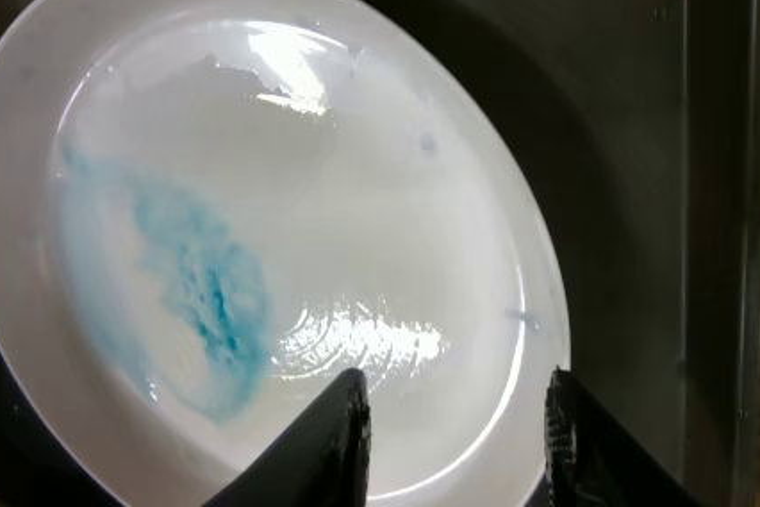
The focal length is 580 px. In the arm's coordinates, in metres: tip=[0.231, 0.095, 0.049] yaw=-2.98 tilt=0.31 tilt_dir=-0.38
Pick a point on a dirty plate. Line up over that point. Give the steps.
Dirty plate: pixel (254, 224)
Spot straight below the gripper: (515, 266)
Offset right in the picture ≈ -0.076 m
Offset up in the picture ≈ 0.003 m
Picture right, in the arm's axes = (cos(yaw), sin(yaw)) = (cos(-2.98), sin(-2.98)) = (-0.987, -0.161)
Picture up, in the arm's axes = (-sin(yaw), cos(yaw)) = (0.161, -0.987)
Move = offset right × picture right + offset up × picture up = -0.076 × (-0.987, -0.161) + 0.003 × (0.161, -0.987) = (0.075, 0.009) m
New position = tip + move = (0.231, 0.095) + (0.075, 0.009) = (0.306, 0.104) m
Length of the move = √(0.075² + 0.009²) = 0.076 m
Already lined up (within 0.02 m)? 0.076 ≥ 0.02, so no
